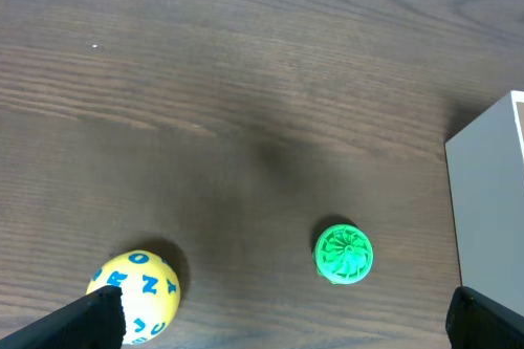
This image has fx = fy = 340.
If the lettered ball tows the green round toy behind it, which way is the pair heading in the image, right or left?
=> left
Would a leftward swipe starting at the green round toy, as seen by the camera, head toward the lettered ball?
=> yes
